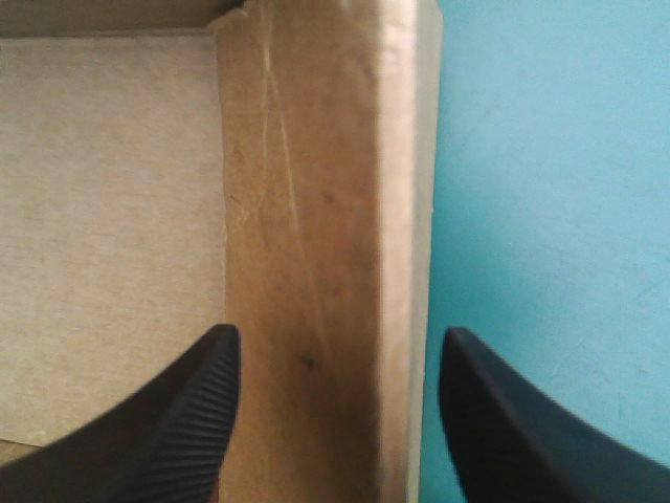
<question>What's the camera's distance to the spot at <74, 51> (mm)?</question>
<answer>Roughly 209 millimetres.</answer>
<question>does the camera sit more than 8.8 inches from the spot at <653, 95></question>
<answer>No</answer>
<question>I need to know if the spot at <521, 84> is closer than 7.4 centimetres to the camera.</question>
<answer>No</answer>
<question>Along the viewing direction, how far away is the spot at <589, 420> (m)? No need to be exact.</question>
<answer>0.19 metres or so.</answer>
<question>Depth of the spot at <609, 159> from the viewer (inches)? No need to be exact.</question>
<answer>Approximately 7 inches.</answer>
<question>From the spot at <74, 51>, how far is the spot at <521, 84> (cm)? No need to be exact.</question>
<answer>17 centimetres</answer>
